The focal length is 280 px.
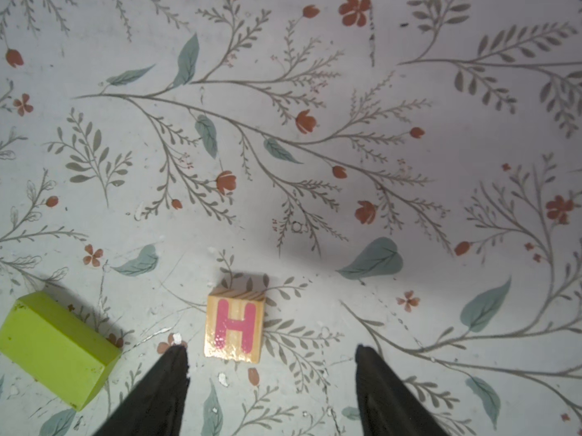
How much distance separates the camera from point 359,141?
0.490 ft

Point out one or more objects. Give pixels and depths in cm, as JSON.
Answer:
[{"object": "green bar", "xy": [55, 350], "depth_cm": 14.2}]

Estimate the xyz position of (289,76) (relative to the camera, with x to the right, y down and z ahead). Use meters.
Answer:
(-0.001, -0.072, 0.148)

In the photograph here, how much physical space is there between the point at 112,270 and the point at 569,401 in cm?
25.3

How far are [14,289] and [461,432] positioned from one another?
263mm

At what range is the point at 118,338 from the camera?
0.514 ft

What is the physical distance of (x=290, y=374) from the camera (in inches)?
6.18

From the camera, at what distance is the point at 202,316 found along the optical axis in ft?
0.51

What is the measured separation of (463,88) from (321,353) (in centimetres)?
15.1

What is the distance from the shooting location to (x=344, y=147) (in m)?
0.15

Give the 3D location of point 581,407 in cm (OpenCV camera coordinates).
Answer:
(14.8, 9.0, 15.7)

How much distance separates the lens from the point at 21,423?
6.29 inches

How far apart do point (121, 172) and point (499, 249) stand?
0.21 metres

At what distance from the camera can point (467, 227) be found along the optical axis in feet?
0.50

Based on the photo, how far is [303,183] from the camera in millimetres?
151
